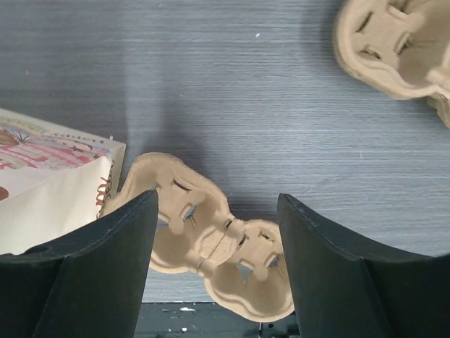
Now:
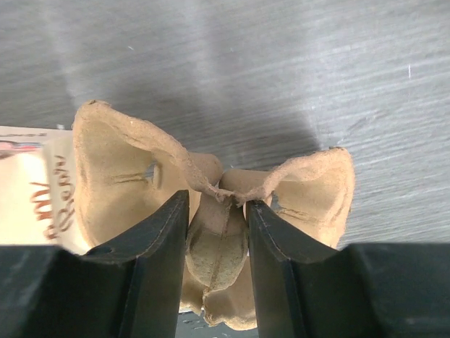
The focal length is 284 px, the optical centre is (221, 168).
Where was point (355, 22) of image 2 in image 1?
[333, 116]
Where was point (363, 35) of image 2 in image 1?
[336, 125]
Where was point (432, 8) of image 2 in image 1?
[379, 120]
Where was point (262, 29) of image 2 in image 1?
[274, 106]
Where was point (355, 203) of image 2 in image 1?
hidden
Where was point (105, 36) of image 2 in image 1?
[165, 84]
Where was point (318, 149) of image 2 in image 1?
[294, 193]
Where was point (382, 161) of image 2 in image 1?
[334, 210]
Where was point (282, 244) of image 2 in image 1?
on the gripper
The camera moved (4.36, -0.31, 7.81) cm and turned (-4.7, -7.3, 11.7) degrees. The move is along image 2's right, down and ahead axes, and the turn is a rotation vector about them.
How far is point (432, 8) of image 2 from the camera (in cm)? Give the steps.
In image 1: (379, 120)
Lens distortion: small
Corrected for the turn = (379, 120) rotated by (4.7, 7.3, -11.7) degrees = (417, 52)
Disparity in y = 52 - 8 = 44 px
Pixels from centre = 52 - 168 = -116 px
Depth = (focal length * move down - pixels from centre * move ahead) / disparity = (284 * (-0.31) - (-116) * 7.81) / 44 = (-88.04 - (-905.96)) / 44 = 817.92 / 44 = 18.6 cm
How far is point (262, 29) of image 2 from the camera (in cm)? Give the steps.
In image 1: (274, 106)
Lens distortion: small
Corrected for the turn = (274, 106) rotated by (4.7, 7.3, -11.7) degrees = (297, 65)
Disparity in y = 65 - 29 = 36 px
Pixels from centre = 65 - 168 = -103 px
Depth = (focal length * move down - pixels from centre * move ahead) / disparity = (284 * (-0.31) - (-103) * 7.81) / 36 = (-88.04 - (-804.43)) / 36 = 716.39 / 36 = 19.9 cm
